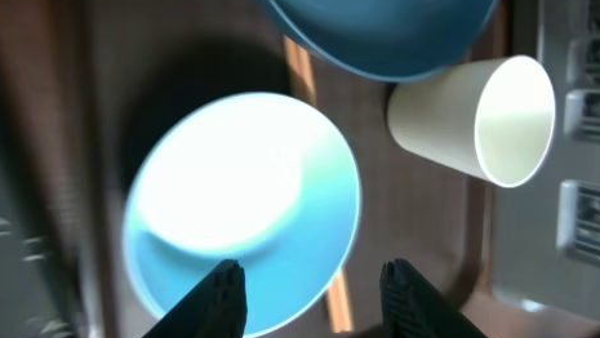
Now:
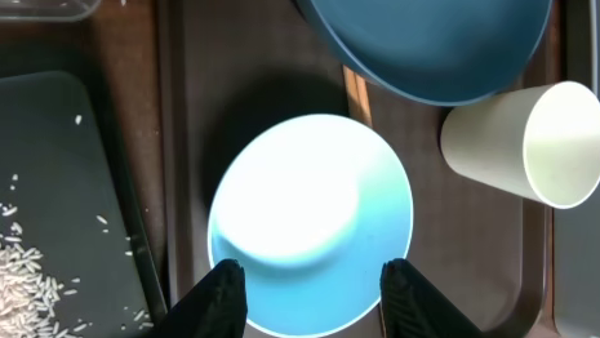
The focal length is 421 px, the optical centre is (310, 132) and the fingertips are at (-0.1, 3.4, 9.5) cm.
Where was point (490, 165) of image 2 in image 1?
[440, 143]
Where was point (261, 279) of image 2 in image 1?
[193, 272]
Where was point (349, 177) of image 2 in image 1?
[290, 160]
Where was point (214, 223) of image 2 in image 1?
[136, 216]
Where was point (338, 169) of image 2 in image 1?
[279, 151]
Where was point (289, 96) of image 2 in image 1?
[223, 69]
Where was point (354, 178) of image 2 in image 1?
[296, 162]
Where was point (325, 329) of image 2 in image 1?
[268, 325]
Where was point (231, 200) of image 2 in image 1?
[155, 192]
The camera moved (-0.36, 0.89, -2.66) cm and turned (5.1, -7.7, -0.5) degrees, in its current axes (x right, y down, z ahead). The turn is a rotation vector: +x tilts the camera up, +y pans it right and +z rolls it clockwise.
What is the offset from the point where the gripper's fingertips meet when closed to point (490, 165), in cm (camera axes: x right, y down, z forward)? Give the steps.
Same point in image 1: (440, 143)
Lens distortion: small
Corrected for the turn = (440, 143) rotated by (-5.1, 7.7, 0.5) degrees = (506, 184)
Disparity in y = 184 − 165 = 19 px
Pixels from centre = 184 − 132 = 52 px
Depth = (focal length × move down − pixels from centre × move ahead) / disparity = (421 × 0.89 − 52 × (-2.66)) / 19 = (374.69 − (-138.32)) / 19 = 513.01 / 19 = 27.0 cm
Right of the camera ≈ 11.7 cm
Down from the camera ≈ 2.1 cm
Offset = (right, down, depth) − fingertips = (11.7, 2.1, 27.0) − (-0.1, 3.4, 9.5) = (11.8, -1.3, 17.5) cm
If I closed now, would that point be between the fingertips? no
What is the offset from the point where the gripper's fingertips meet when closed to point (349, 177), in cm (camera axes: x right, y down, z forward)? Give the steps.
Same point in image 1: (290, 160)
Lens distortion: small
Corrected for the turn = (290, 160) rotated by (-5.1, 7.7, 0.5) degrees = (346, 198)
Disparity in y = 198 − 177 = 21 px
Pixels from centre = 198 − 132 = 66 px
Depth = (focal length × move down − pixels from centre × move ahead) / disparity = (421 × 0.89 − 66 × (-2.66)) / 21 = (374.69 − (-175.56)) / 21 = 550.25 / 21 = 26.2 cm
Right of the camera = (x − centre x) × depth / focal length = (349 − 310) × 26.2 / 421 = 2.4 cm
Down from the camera = (y − centre y) × depth / focal length = (177 − 132) × 26.2 / 421 = 2.8 cm
Offset = (right, down, depth) − fingertips = (2.4, 2.8, 26.2) − (-0.1, 3.4, 9.5) = (2.5, -0.6, 16.7) cm
If I closed now, would that point be between the fingertips? no
